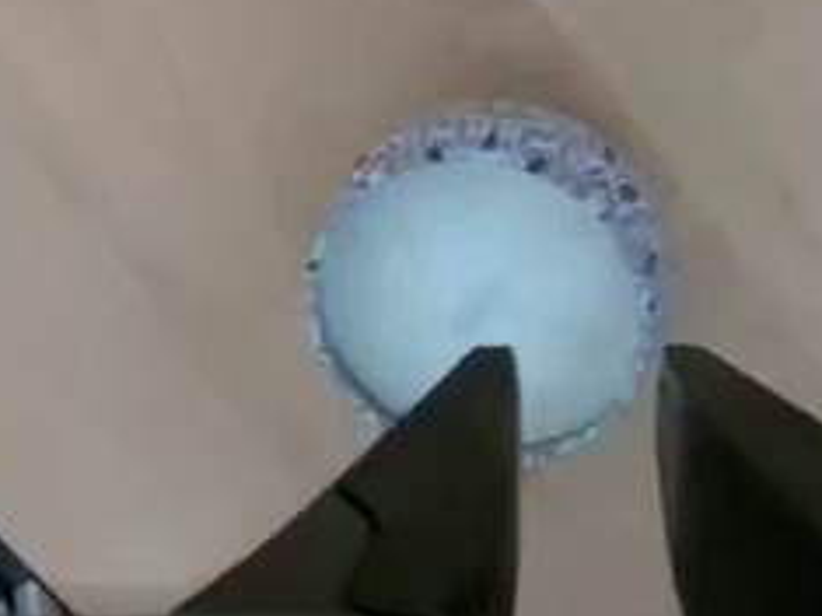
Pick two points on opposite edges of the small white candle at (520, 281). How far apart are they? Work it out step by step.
Physical size ≈ 5.8 cm
Edge pixels: (320, 229), (662, 319)
Apparent size = √((662 - 320)² + (319 - 229)²) = 354 px
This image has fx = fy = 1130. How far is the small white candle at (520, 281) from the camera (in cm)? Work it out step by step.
Depth = focal length × physical size / apparent size = 1130 × 5.8 / 354 = 18.5 cm
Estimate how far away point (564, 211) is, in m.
0.180
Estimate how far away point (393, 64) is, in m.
0.211
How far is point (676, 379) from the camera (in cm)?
9.7
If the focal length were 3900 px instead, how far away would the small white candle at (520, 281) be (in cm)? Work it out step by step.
Depth = focal length × physical size / apparent size = 3900 × 5.8 / 354 = 63.9 cm
